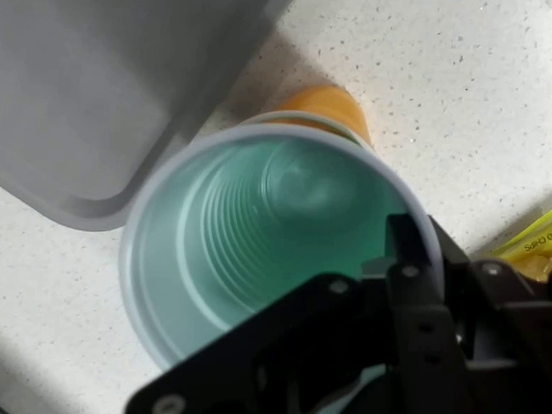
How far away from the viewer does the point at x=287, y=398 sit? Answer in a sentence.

The camera is separated from the point at x=287, y=398 by 10.5 centimeters.

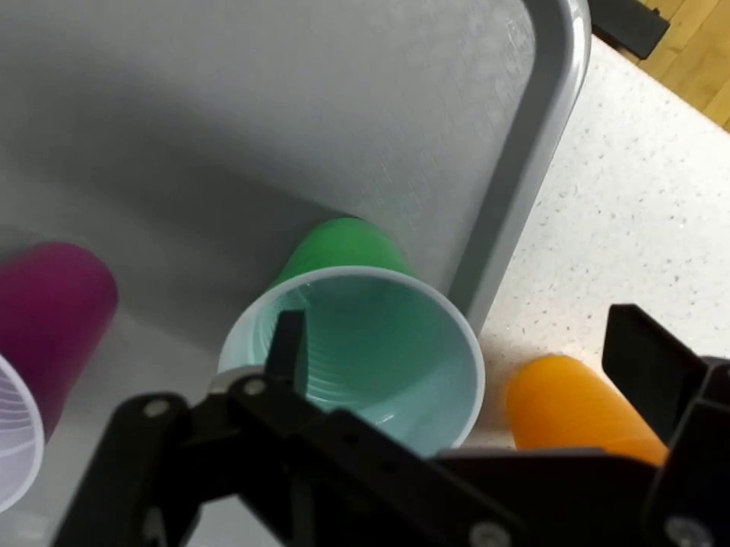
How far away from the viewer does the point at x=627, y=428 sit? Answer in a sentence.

The camera is separated from the point at x=627, y=428 by 25.2 centimeters.

